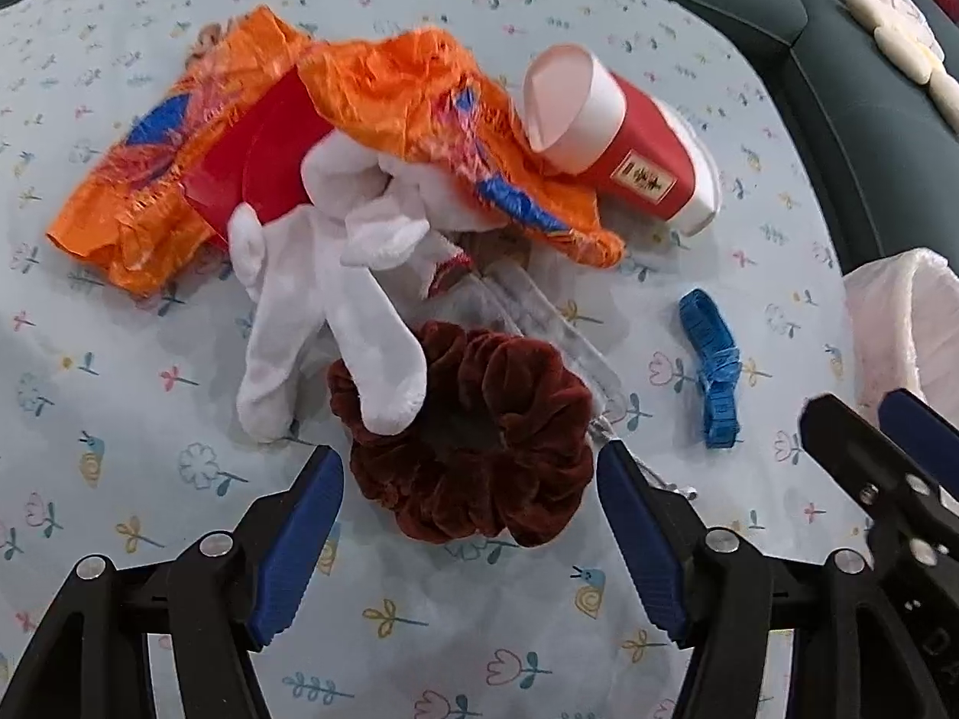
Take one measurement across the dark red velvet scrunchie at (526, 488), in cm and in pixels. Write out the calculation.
Physical size ~ 6.2 cm
Edges: (457, 538), (463, 329)
Size in the image = sqrt((463 - 457)**2 + (538 - 329)**2) = 209 px
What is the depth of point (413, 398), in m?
0.125
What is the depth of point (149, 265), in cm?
15.4
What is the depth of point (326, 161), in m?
0.145
